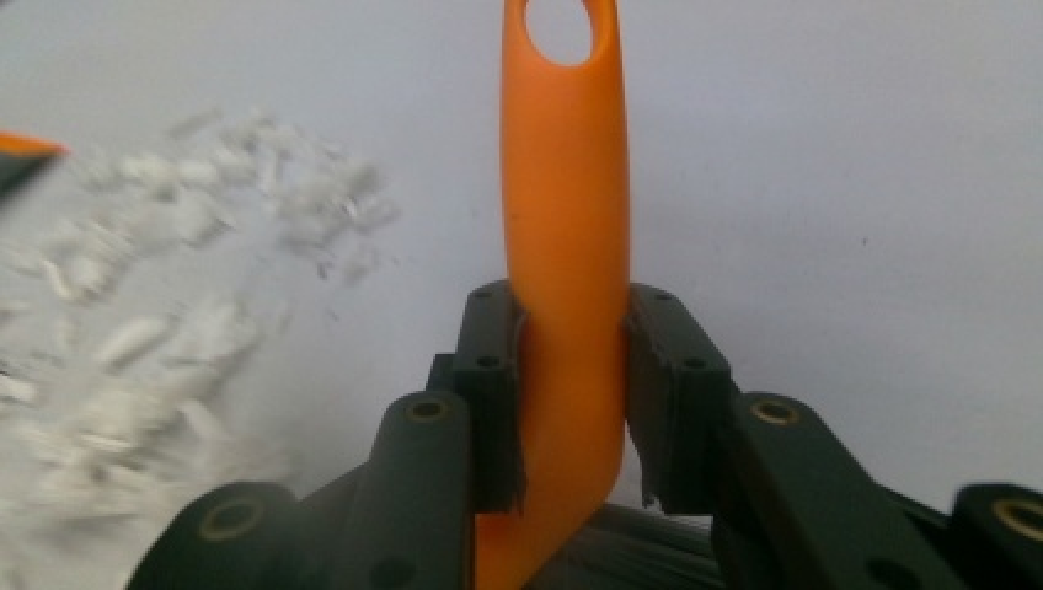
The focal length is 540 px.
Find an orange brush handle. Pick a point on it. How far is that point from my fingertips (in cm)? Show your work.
Where the fingertips would meet: at (562, 335), depth ≈ 11.2 cm
Orange brush handle: at (567, 183), depth ≈ 8.9 cm
Forward = object depth − fingertip depth = 8.9 − 11.2 = -2.3 cm
Right of the fingertips ≈ -0.1 cm
Down from the fingertips ≈ -2.7 cm
Distance = √(forward² + right² + down²) = √((-2.3)² + (-0.1)² + (-2.7)²) = 3.5 cm
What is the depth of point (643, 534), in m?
0.136
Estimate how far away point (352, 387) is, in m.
0.175
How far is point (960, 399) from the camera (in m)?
0.143
